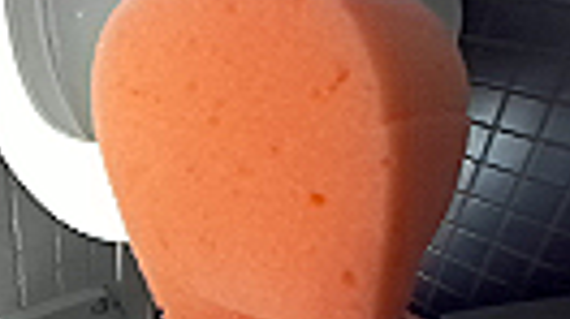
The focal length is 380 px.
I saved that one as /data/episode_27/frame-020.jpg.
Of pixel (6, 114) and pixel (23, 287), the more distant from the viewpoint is pixel (23, 287).
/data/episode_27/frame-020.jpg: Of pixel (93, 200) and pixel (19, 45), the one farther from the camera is pixel (19, 45).
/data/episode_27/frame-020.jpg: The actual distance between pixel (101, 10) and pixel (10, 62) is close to 0.124 metres.
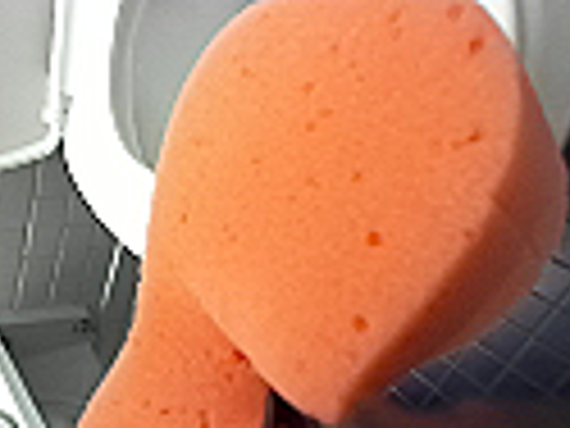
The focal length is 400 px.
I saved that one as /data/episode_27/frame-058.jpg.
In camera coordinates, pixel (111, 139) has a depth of 0.411 metres.
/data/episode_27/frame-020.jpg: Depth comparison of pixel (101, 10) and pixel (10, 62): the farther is pixel (101, 10).
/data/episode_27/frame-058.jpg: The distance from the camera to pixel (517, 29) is 0.167 metres.
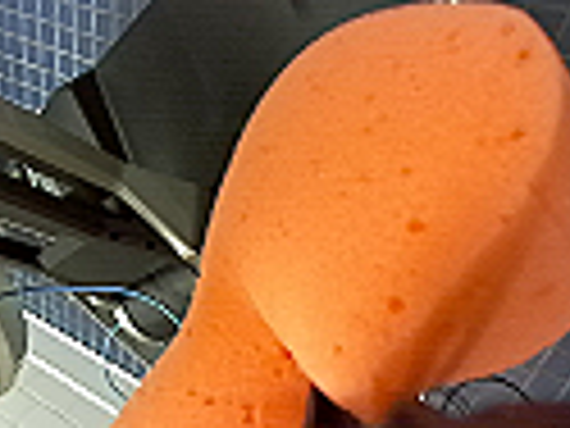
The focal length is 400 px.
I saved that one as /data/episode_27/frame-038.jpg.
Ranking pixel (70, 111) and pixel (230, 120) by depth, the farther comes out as pixel (70, 111).
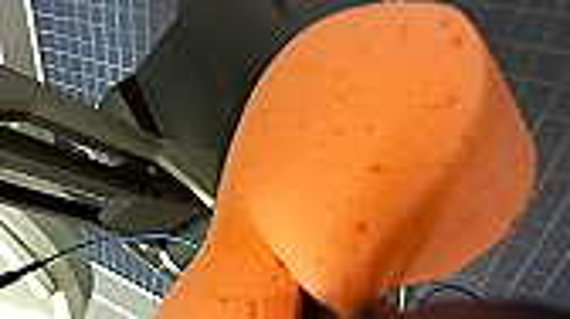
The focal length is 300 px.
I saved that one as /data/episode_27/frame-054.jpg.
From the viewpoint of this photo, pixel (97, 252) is 1.193 metres away.
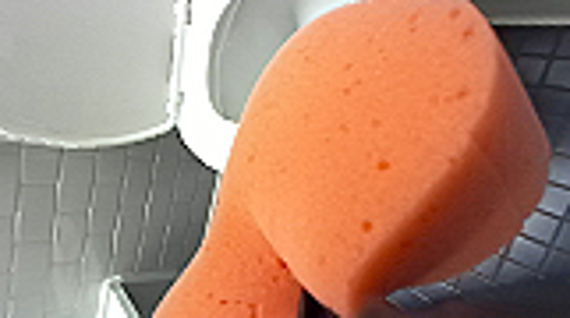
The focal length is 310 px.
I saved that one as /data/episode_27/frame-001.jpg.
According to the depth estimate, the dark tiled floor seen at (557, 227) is 0.521 metres from the camera.
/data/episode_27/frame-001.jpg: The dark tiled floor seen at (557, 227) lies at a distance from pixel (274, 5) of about 0.627 metres.
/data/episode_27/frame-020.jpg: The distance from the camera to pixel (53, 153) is 0.352 metres.
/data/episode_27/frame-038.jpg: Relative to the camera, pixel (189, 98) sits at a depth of 0.489 metres.
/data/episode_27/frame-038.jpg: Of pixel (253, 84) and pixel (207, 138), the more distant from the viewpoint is pixel (207, 138).
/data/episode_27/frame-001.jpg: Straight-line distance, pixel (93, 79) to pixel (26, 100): 0.102 metres.
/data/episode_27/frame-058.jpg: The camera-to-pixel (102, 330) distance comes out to 1.082 metres.
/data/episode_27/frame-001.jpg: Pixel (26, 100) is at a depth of 0.473 metres.
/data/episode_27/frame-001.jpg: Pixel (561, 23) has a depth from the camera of 0.522 metres.
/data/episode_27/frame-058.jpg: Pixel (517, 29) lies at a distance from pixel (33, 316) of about 1.061 metres.
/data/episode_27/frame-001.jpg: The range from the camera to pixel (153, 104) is 0.584 metres.
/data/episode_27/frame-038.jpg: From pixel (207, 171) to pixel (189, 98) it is 0.092 metres.
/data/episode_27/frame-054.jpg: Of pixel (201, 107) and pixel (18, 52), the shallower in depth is pixel (201, 107).
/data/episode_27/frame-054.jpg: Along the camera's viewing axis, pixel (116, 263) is 1.172 metres out.
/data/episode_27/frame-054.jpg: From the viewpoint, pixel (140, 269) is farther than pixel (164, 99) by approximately 0.583 metres.
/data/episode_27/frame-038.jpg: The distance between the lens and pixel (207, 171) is 0.497 metres.
